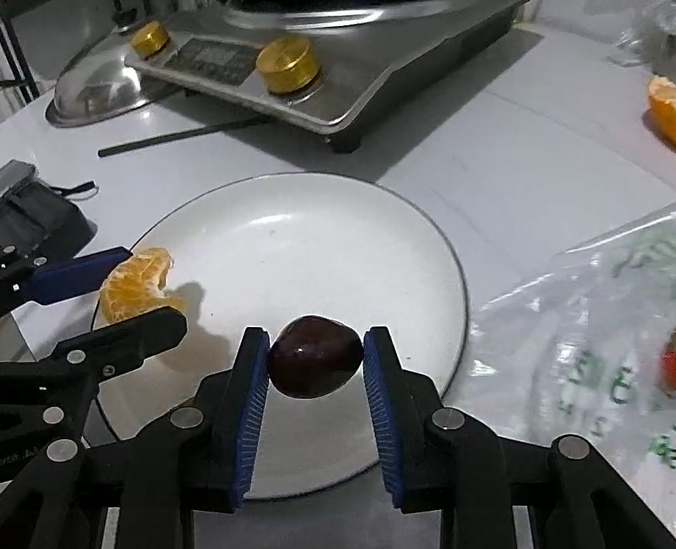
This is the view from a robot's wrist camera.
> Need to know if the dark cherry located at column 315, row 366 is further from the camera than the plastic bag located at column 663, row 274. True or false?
false
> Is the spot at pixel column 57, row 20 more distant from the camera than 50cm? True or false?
true
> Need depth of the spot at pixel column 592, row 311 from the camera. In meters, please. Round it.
0.17m
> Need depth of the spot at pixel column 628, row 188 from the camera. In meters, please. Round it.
0.26m
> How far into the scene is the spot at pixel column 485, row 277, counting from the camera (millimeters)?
226mm
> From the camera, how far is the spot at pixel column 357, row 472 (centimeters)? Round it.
14cm
